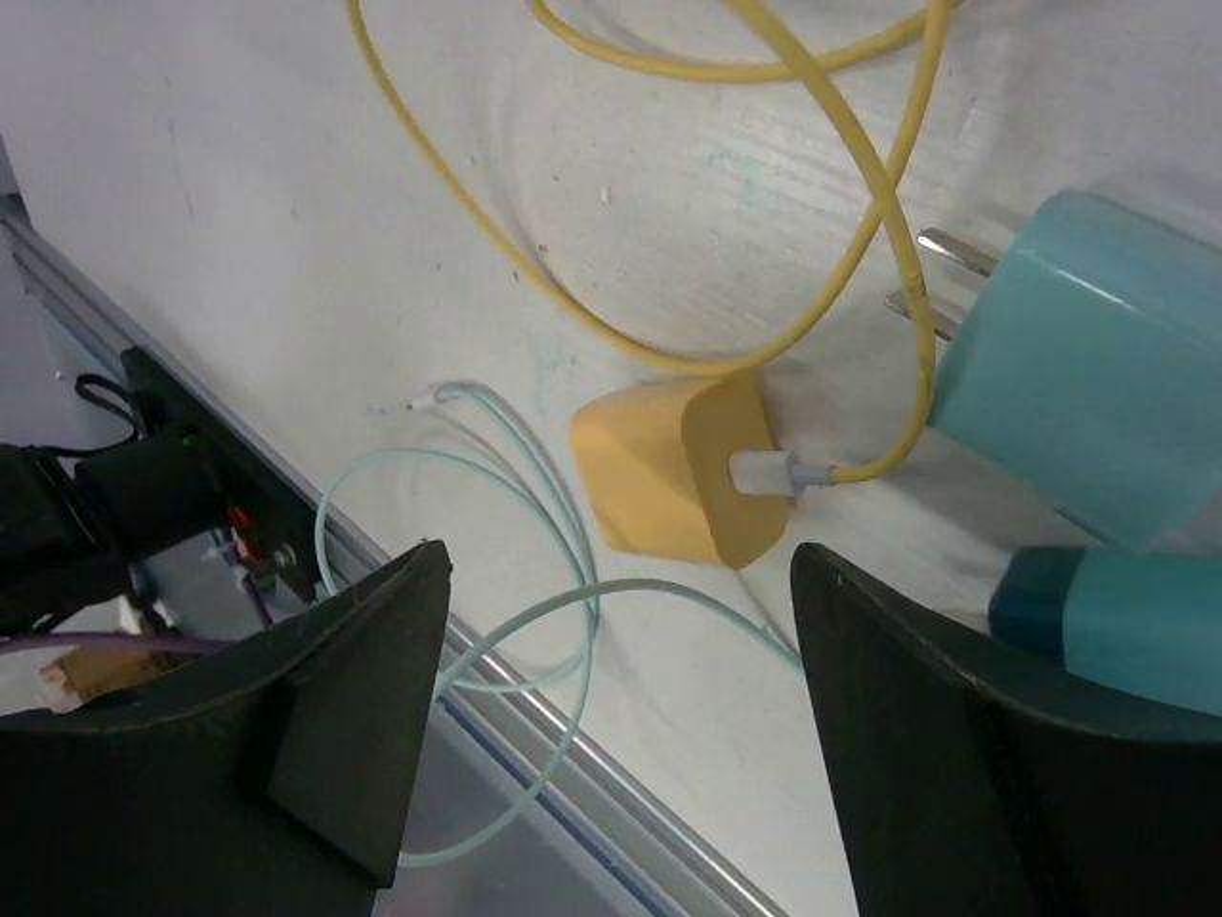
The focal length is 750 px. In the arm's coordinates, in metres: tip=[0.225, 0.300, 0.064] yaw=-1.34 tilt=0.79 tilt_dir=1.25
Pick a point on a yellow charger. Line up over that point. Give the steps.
Yellow charger: at (678, 469)
Where the gripper would land: (691, 512)
Error right in the image ~ -0.004 m
Error up in the image ~ 0.009 m
Image right, in the arm's axes = (cos(yaw), sin(yaw)) = (cos(-1.34), sin(-1.34)) = (0.229, -0.973)
Image up, in the arm's axes = (-sin(yaw), cos(yaw)) = (0.973, 0.229)
Move = error right * image right + error up * image up = -0.004 * (0.229, -0.973) + 0.009 * (0.973, 0.229) = (0.008, 0.006) m
New position = tip + move = (0.225, 0.300) + (0.008, 0.006) = (0.233, 0.306) m
Distance to move = sqrt(0.008**2 + 0.006**2) = 0.010 m
Lined up already (within 0.02 m)? 0.010 < 0.02, so yes
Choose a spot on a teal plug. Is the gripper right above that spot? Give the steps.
Teal plug: at (1089, 362)
Where the gripper would land: (691, 512)
Error right in the image ~ 0.065 m
Error up in the image ~ 0.049 m
Image right, in the arm's axes = (cos(yaw), sin(yaw)) = (cos(-1.34), sin(-1.34)) = (0.229, -0.973)
Image up, in the arm's axes = (-sin(yaw), cos(yaw)) = (0.973, 0.229)
Move = error right * image right + error up * image up = 0.065 * (0.229, -0.973) + 0.049 * (0.973, 0.229) = (0.063, -0.052) m
New position = tip + move = (0.225, 0.300) + (0.063, -0.052) = (0.288, 0.248) m
Distance to move = sqrt(0.063**2 + (-0.052)**2) = 0.082 m
Lined up (within 0.02 m)? 0.082 >= 0.02, so no
